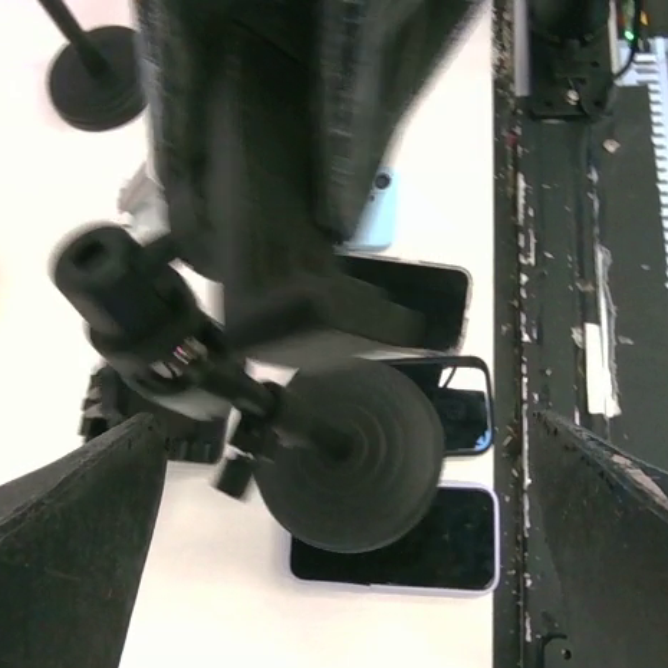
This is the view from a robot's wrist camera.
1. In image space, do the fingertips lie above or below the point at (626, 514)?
In the image, the fingertips are above the point at (626, 514).
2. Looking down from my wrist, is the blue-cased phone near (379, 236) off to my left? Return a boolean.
False
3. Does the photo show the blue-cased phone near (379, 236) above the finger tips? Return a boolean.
True.
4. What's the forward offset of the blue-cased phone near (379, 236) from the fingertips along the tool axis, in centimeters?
Around 31.4 centimeters forward.
